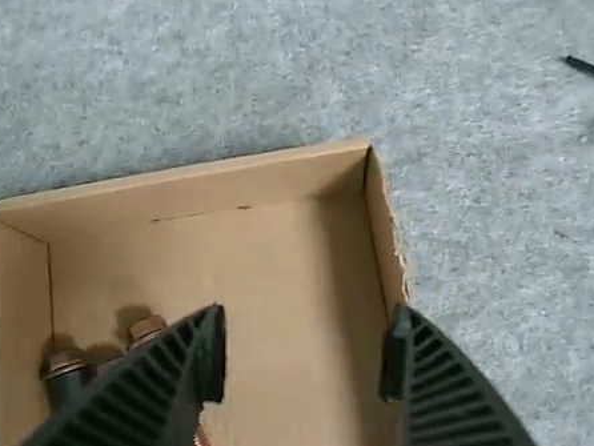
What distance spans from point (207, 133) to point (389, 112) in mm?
87

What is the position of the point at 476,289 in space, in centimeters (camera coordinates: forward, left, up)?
(26.1, -7.6, -2.8)

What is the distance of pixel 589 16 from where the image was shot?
287 millimetres

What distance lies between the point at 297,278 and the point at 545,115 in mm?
135

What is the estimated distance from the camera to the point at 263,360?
0.26 meters

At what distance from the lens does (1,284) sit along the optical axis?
0.754 ft

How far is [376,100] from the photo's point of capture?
28.4 cm

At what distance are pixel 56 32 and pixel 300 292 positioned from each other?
183mm

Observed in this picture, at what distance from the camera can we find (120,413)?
0.308 feet

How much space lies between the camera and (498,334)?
25.6 cm

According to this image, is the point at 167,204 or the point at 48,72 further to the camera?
the point at 48,72

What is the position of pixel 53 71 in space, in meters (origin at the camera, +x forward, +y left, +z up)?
(0.298, 0.123, 0.077)

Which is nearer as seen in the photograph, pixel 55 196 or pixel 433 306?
pixel 55 196

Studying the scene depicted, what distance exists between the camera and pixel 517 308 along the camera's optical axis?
10.18 inches

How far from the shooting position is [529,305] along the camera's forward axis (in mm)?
259

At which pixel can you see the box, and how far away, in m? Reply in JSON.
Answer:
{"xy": [179, 191], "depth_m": 0.240}

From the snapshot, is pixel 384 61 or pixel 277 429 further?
pixel 384 61
